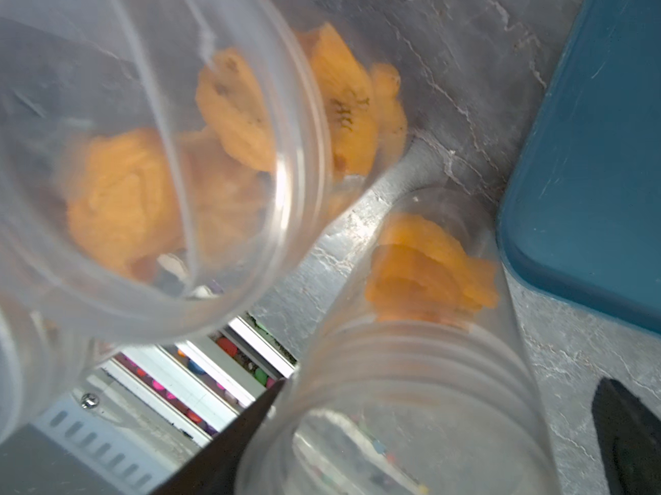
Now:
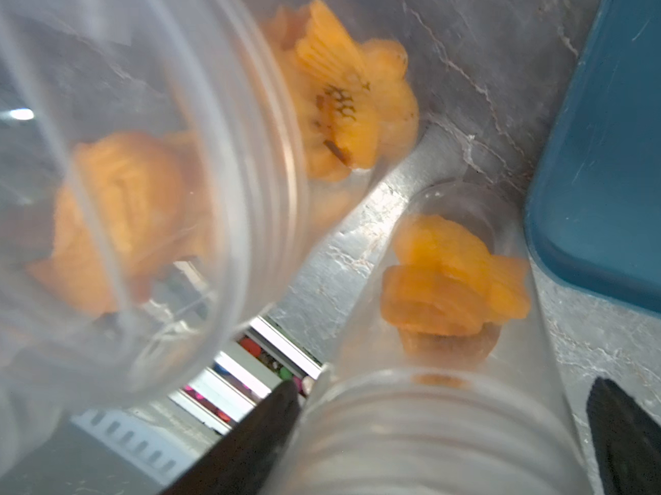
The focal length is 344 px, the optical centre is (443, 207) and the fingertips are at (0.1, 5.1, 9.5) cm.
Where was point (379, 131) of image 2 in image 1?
[373, 141]
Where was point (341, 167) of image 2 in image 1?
[335, 172]
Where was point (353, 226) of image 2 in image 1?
[339, 229]
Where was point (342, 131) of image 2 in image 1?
[339, 140]
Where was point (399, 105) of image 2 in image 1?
[390, 120]
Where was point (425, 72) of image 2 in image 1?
[413, 93]
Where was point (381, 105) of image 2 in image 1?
[377, 119]
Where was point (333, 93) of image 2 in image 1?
[334, 106]
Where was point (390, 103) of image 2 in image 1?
[384, 118]
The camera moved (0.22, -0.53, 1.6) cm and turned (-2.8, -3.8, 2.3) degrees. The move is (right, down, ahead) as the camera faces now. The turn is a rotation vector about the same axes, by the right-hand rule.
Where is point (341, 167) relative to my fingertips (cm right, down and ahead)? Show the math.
Same point in image 1: (335, 172)
Lens distortion: small
Without the rotation = (335, 172) rotated by (2.8, 3.8, -2.3) degrees = (357, 160)
Disparity in x = 357 - 341 = 16 px
Pixels from centre = 357 - 443 = -86 px
Depth = (focal length × move right - pixels from centre × move ahead) / disparity = (344 × 0.22 - (-86) × 1.6) / 16 = (75.68 - (-137.6)) / 16 = 213.28 / 16 = 13.3 cm
Right of the camera = (x - centre x) × depth / focal length = (341 - 443) × 13.3 / 344 = -3.9 cm
Down from the camera = (y - centre y) × depth / focal length = (167 - 207) × 13.3 / 344 = -1.5 cm
Offset = (right, down, depth) - fingertips = (-3.9, -1.5, 13.3) - (0.1, 5.1, 9.5) = (-4.0, -6.6, 3.8) cm
Between the fingers? no
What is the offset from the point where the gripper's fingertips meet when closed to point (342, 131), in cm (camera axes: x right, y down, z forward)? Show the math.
Same point in image 1: (339, 140)
Lens distortion: small
Without the rotation = (339, 140) rotated by (2.8, 3.8, -2.3) degrees = (360, 128)
Disparity in x = 360 - 342 = 18 px
Pixels from centre = 360 - 443 = -83 px
Depth = (focal length × move right - pixels from centre × move ahead) / disparity = (344 × 0.22 - (-83) × 1.6) / 18 = (75.68 - (-132.8)) / 18 = 208.48 / 18 = 11.6 cm
Right of the camera ≈ -3.4 cm
Down from the camera ≈ -2.4 cm
Offset = (right, down, depth) - fingertips = (-3.4, -2.4, 11.6) - (0.1, 5.1, 9.5) = (-3.5, -7.5, 2.1) cm
Between the fingers? no
